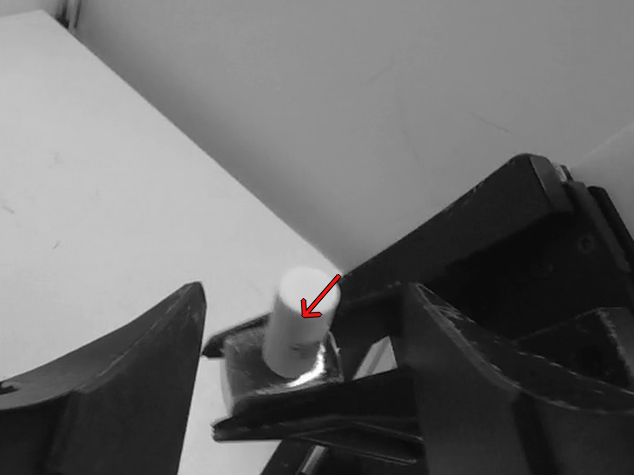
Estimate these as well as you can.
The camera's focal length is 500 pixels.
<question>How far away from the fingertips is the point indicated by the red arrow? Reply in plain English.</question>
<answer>Distance from the fingertips to the point indicated by the red arrow: 25 mm.</answer>
